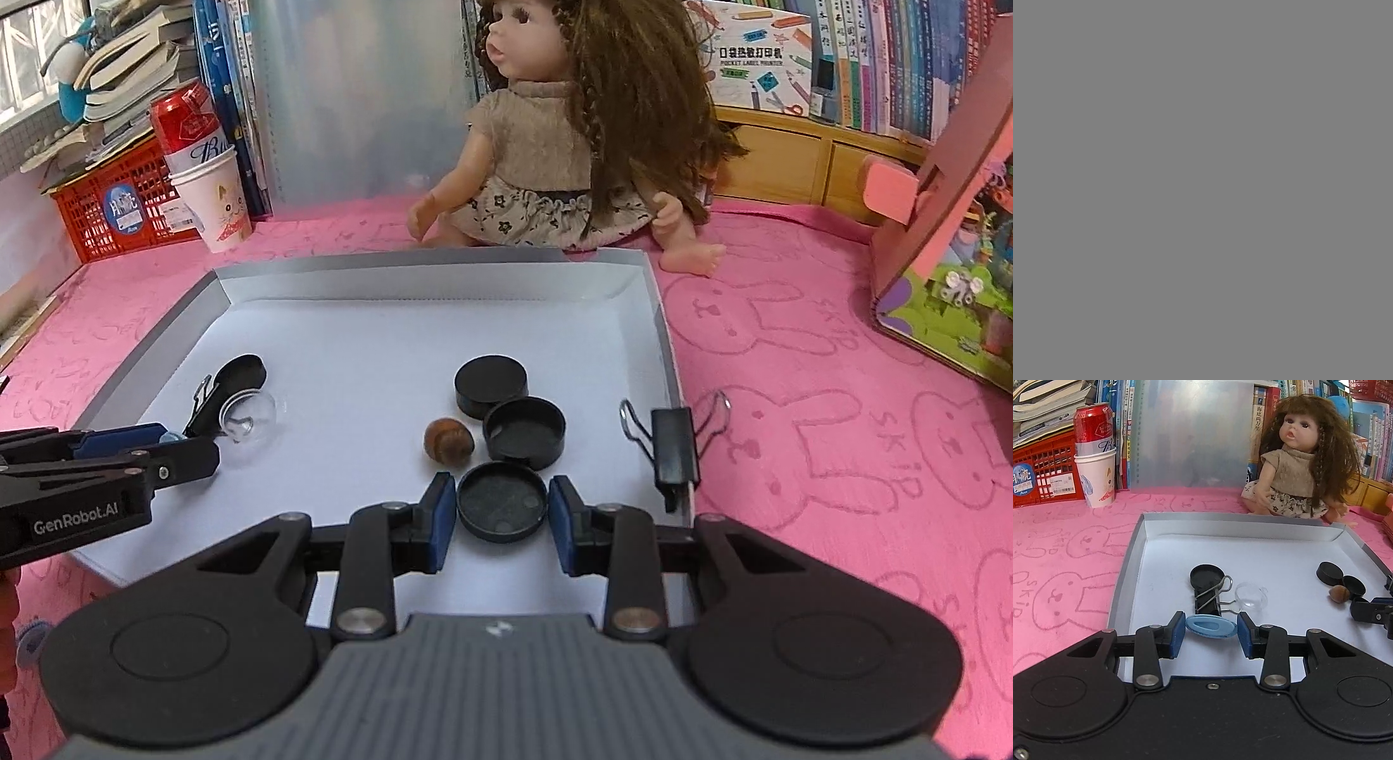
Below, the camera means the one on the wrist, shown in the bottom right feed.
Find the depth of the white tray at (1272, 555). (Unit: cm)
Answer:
Around 25.6 cm.
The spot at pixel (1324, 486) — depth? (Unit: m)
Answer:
The camera is 0.310 m from the spot at pixel (1324, 486).
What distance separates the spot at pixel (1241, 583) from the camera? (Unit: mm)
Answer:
218 mm.
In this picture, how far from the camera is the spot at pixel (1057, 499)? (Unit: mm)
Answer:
Looks like 375 mm.
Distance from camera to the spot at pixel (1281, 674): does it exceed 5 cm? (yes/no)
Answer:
yes
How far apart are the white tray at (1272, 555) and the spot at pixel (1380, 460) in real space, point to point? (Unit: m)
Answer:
~0.476 m
